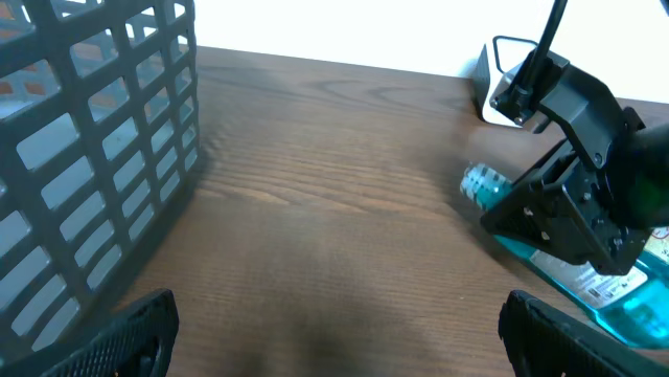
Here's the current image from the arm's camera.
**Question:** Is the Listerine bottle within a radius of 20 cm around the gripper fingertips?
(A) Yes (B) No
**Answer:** B

